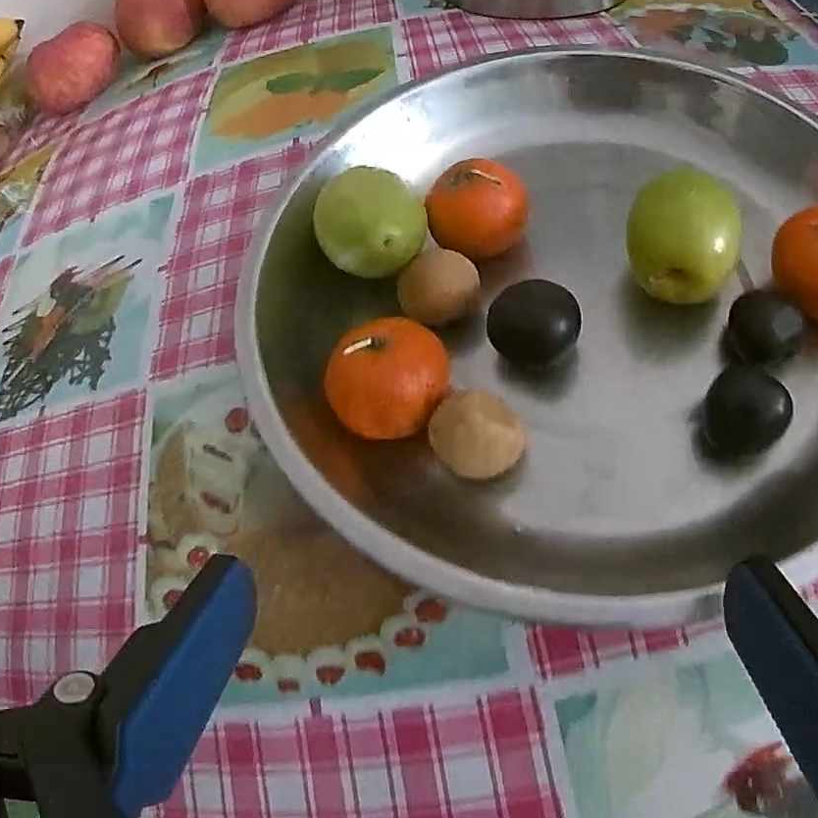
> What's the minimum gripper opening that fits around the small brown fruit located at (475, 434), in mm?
26
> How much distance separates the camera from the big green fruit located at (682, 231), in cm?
17.2
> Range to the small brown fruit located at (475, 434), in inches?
6.4
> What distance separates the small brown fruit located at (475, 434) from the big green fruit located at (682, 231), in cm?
8.8
